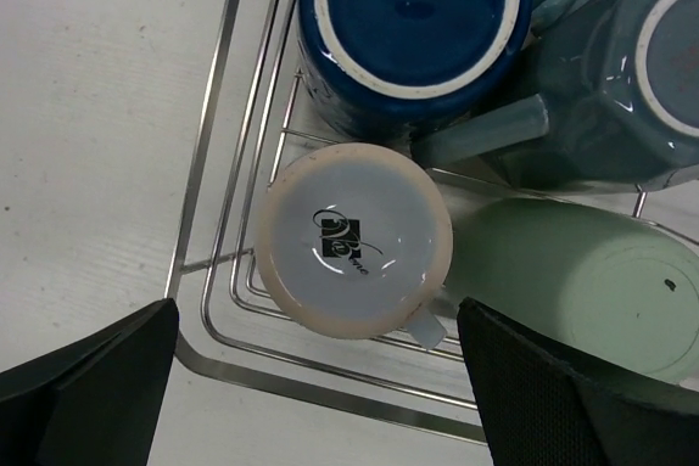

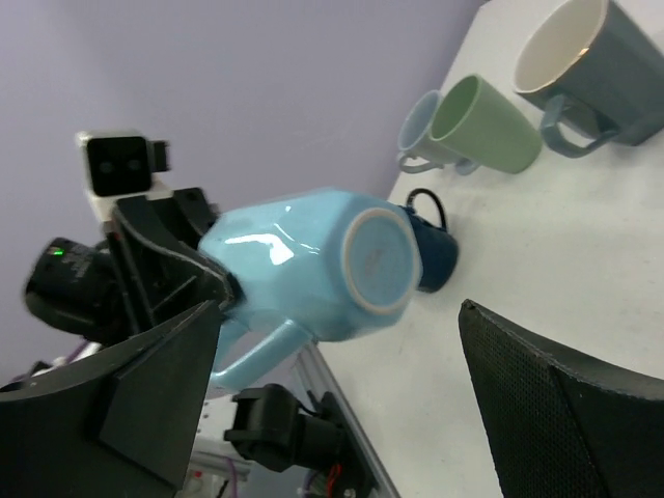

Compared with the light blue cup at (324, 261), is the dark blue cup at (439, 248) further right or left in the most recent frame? Right.
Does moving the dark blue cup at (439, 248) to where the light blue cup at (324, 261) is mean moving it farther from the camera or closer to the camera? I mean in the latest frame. Closer.
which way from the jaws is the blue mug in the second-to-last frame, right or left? Right.
